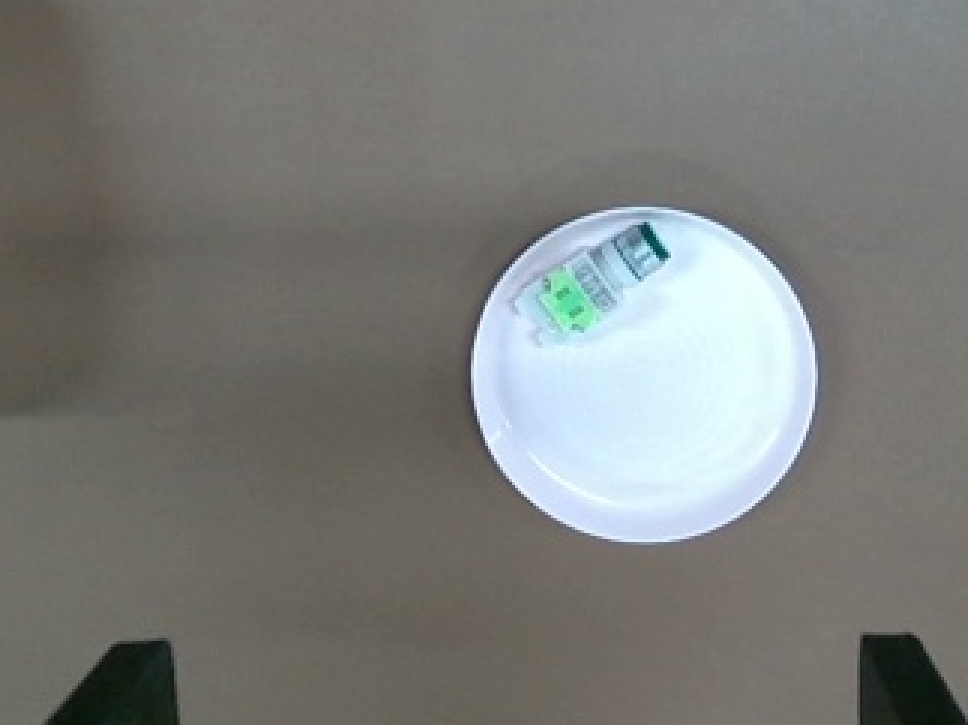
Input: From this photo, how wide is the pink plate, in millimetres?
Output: 187
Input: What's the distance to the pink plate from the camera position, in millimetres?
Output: 638
